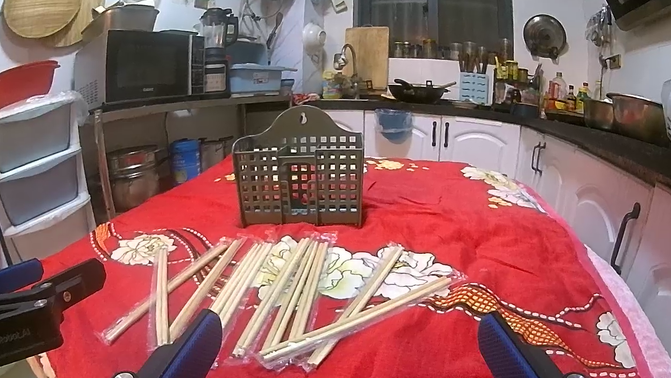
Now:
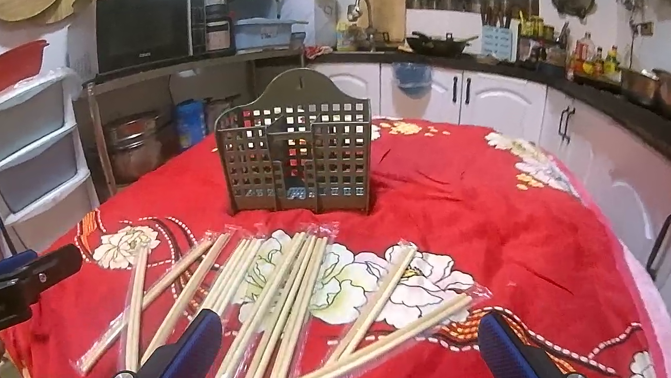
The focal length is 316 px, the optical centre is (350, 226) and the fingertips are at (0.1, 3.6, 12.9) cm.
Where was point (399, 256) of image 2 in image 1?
[389, 254]
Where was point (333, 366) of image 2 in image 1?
[343, 321]
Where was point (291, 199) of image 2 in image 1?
[294, 215]
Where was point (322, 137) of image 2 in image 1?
[323, 163]
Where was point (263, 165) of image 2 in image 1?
[272, 184]
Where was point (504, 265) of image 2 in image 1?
[478, 259]
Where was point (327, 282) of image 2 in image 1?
[331, 272]
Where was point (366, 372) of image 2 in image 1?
[369, 326]
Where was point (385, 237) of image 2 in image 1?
[376, 241]
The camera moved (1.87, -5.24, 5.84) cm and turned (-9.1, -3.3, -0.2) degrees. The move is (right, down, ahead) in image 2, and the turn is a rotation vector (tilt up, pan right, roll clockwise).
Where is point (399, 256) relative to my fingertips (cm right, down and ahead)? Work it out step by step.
In image 1: (389, 254)
Lens distortion: small
With the camera's turn undone = (389, 254) rotated by (9.1, 3.3, 0.2) degrees = (408, 204)
Parallax in y = 204 − 256 = -52 px
Pixels from centre = 204 − 226 = -22 px
Depth = (focal length × move down − pixels from centre × move ahead) ÷ parallax = (316 × (-5.24) − (-22) × 5.84) ÷ (-52) = (-1655.84 − (-128.48)) ÷ (-52) = -1527.36 ÷ (-52) = 29.4 cm
Right of the camera = (x − centre x) × depth ÷ focal length = (399 − 350) × 29.4 ÷ 316 = 4.6 cm
Down from the camera = (y − centre y) × depth ÷ focal length = (256 − 226) × 29.4 ÷ 316 = 2.8 cm
From the fingertips = (right, down, depth) − fingertips = (4.6, 2.8, 29.4) − (0.1, 3.6, 12.9) = (4.5, -0.8, 16.5) cm
Between the fingers? no
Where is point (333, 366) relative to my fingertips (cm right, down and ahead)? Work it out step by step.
In image 1: (343, 321)
Lens distortion: small
With the camera's turn undone = (343, 321) rotated by (9.1, 3.3, 0.2) degrees = (361, 268)
Parallax in y = 268 − 366 = -98 px
Pixels from centre = 268 − 226 = 42 px
Depth = (focal length × move down − pixels from centre × move ahead) ÷ parallax = (316 × (-5.24) − 42 × 5.84) ÷ (-98) = (-1655.84 − 245.28) ÷ (-98) = -1901.12 ÷ (-98) = 19.4 cm
Right of the camera ≈ -1.1 cm
Down from the camera ≈ 9.2 cm
From the fingertips = (right, down, depth) − fingertips = (-1.1, 9.2, 19.4) − (0.1, 3.6, 12.9) = (-1.2, 5.6, 6.5) cm
Between the fingers? no
